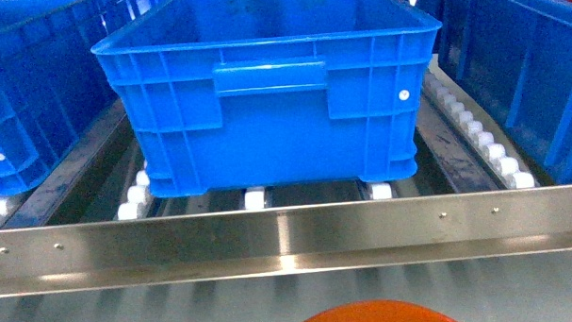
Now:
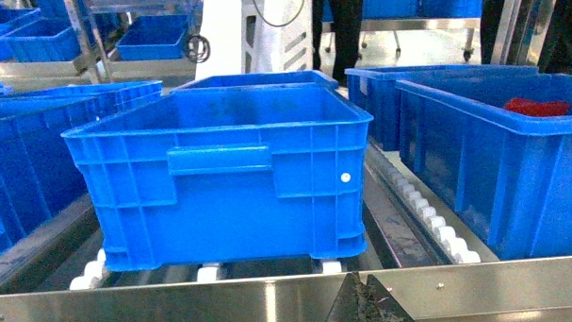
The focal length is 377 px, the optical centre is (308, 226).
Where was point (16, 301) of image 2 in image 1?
[73, 231]
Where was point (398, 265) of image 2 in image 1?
[454, 190]
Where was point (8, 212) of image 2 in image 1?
[36, 135]
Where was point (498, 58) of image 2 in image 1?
out of view
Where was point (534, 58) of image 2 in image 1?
out of view
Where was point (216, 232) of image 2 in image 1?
[264, 157]
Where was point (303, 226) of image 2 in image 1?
[355, 148]
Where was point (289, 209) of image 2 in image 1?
[342, 130]
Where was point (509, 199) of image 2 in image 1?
out of view
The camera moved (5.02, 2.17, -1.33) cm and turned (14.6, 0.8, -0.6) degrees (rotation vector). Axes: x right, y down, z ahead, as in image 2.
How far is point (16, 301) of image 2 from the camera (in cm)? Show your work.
Match in image 1: (73, 231)
Lens distortion: small
With the camera's turn undone = (73, 231) rotated by (-14.6, -0.8, 0.6) degrees = (56, 327)
Shift in x = 56 - 16 = 40 px
Pixels from centre = 56 - 308 = -252 px
Depth = (focal length * move right - pixels from centre * move ahead) / shift = (377 * 5.02 - (-252) * (-1.33)) / 40 = (1892.54 - 335.16) / 40 = 1557.38 / 40 = 38.9 cm
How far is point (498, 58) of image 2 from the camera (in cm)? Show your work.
Match in image 1: out of view, so can't triangulate
Estimated depth ~ 107.0 cm
